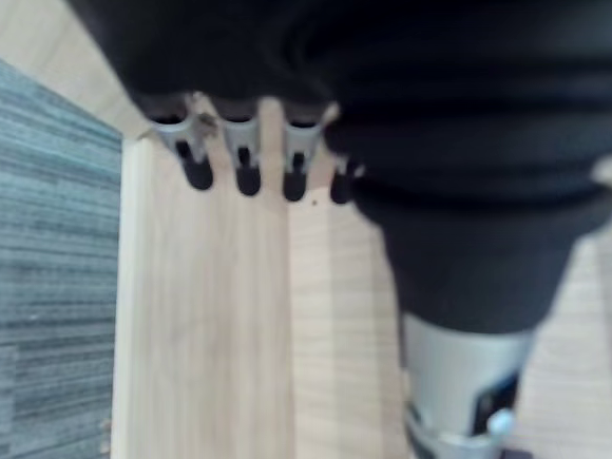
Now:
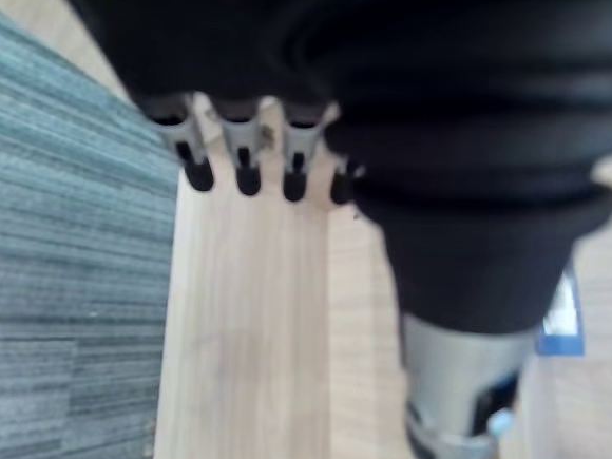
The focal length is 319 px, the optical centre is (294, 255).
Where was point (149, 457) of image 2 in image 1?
[106, 453]
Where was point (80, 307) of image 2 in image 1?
[18, 310]
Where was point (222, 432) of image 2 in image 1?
[180, 423]
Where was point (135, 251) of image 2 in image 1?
[77, 249]
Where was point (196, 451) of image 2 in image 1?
[153, 444]
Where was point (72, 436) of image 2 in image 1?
[21, 439]
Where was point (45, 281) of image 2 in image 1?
out of view
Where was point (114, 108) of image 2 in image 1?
[43, 96]
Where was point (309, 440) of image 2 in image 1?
[273, 423]
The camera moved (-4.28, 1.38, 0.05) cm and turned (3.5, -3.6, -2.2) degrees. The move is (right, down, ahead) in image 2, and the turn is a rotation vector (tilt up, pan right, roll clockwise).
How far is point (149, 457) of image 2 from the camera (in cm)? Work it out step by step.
Same point in image 1: (106, 453)
Lens distortion: small
With the camera's turn undone = (106, 453) rotated by (-3.5, 3.6, 2.2) degrees = (118, 466)
Disparity in x = 118 - 149 = -31 px
Pixels from centre = 118 - 294 = -176 px
Depth = (focal length * move right - pixels from centre * move ahead) / disparity = (319 * (-4.28) - (-176) * 0.05) / (-31) = (-1365.32 - (-8.8)) / (-31) = -1356.52 / (-31) = 43.8 cm
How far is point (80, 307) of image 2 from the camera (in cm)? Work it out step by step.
Same point in image 1: (18, 310)
Lens distortion: small
With the camera's turn undone = (18, 310) rotated by (-3.5, 3.6, 2.2) degrees = (46, 317)
Disparity in x = 46 - 80 = -34 px
Pixels from centre = 46 - 294 = -248 px
Depth = (focal length * move right - pixels from centre * move ahead) / disparity = (319 * (-4.28) - (-248) * 0.05) / (-34) = (-1365.32 - (-12.4)) / (-34) = -1352.92 / (-34) = 39.8 cm
